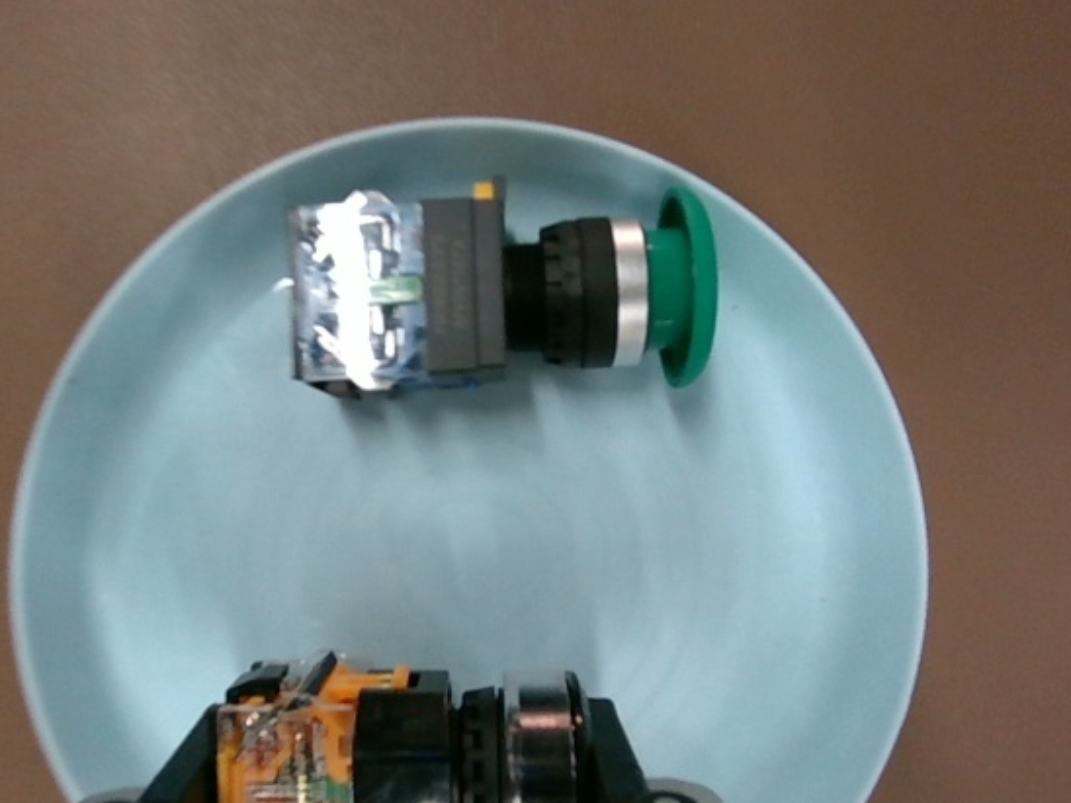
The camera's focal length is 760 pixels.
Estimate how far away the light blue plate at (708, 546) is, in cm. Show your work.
True span ≈ 17.8 cm
Edges: (31, 446), (919, 491)
Span in pixels = √((919 − 31)² + (491 − 446)²) = 889 px
Distance = focal length × true span ÷ span in pixels = 760 × 17.8 ÷ 889 = 15.2 cm
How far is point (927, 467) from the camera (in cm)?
17.0
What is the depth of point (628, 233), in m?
0.140
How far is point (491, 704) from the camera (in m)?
0.134
